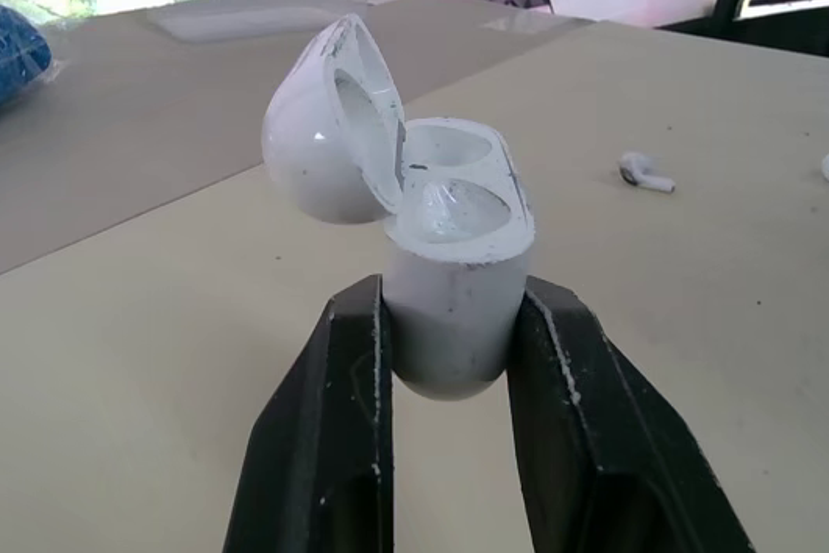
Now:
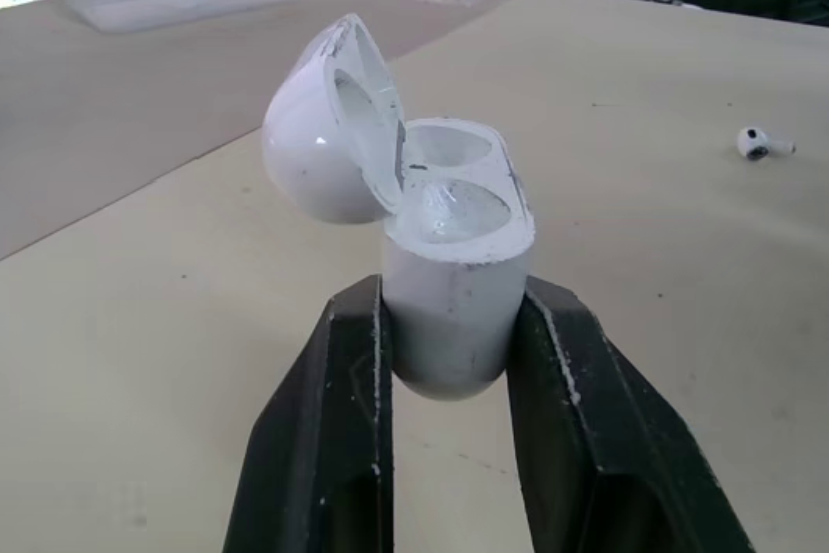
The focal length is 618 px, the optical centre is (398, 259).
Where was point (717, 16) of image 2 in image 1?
[782, 54]
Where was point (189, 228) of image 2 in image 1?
[278, 216]
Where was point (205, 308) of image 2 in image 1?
[299, 287]
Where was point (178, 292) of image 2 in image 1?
[272, 272]
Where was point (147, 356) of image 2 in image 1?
[246, 327]
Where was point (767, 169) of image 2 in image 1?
out of view
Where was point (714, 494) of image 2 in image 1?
on the gripper
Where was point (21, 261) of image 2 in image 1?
[116, 235]
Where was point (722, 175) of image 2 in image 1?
[805, 197]
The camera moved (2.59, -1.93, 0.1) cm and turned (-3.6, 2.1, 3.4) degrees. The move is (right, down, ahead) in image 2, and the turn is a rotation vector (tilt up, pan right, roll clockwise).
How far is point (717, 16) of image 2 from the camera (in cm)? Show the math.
Match in image 1: (782, 54)
Lens distortion: small
Corrected for the turn = (782, 54) rotated by (3.6, -2.1, -3.4) degrees = (746, -7)
Disparity in x = 746 − 717 = 29 px
Pixels from centre = 746 − 398 = 348 px
Depth = (focal length × move right − pixels from centre × move ahead) ÷ disparity = (618 × 2.59 − 348 × 0.1) ÷ 29 = (1600.62 − 34.8) ÷ 29 = 1565.82 ÷ 29 = 54.0 cm
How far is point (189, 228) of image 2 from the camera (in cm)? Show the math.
Match in image 1: (278, 216)
Lens distortion: small
Corrected for the turn = (278, 216) rotated by (3.6, -2.1, -3.4) degrees = (250, 184)
Disparity in x = 250 − 189 = 61 px
Pixels from centre = 250 − 398 = -148 px
Depth = (focal length × move right − pixels from centre × move ahead) ÷ disparity = (618 × 2.59 − (-148) × 0.1) ÷ 61 = (1600.62 − (-14.8)) ÷ 61 = 1615.42 ÷ 61 = 26.5 cm
